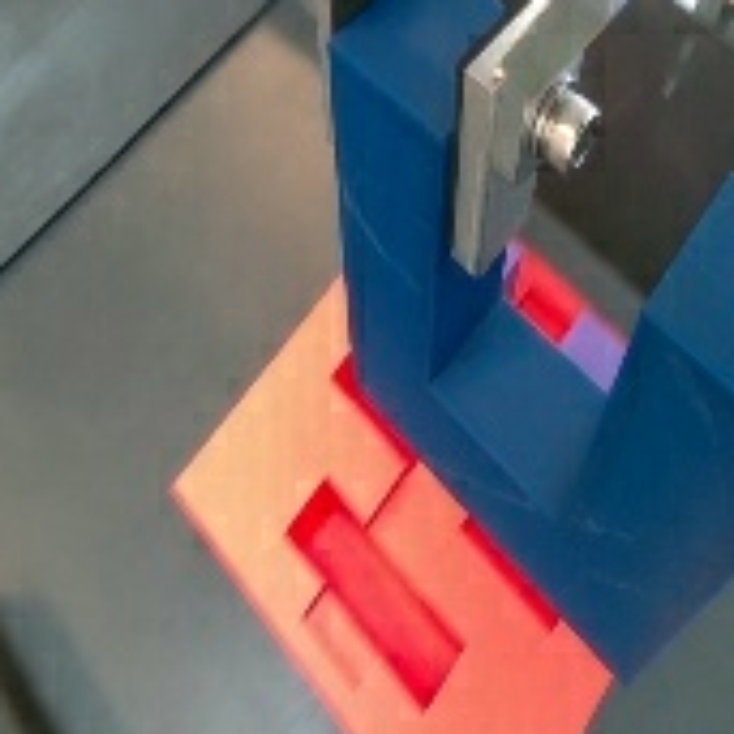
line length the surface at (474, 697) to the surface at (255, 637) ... 14.0 cm
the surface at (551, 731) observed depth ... 34.0 cm
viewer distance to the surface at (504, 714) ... 34.4 cm
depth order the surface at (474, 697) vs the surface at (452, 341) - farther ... the surface at (474, 697)
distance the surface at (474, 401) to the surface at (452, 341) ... 1.3 cm
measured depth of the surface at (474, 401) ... 16.7 cm
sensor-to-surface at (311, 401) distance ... 40.4 cm
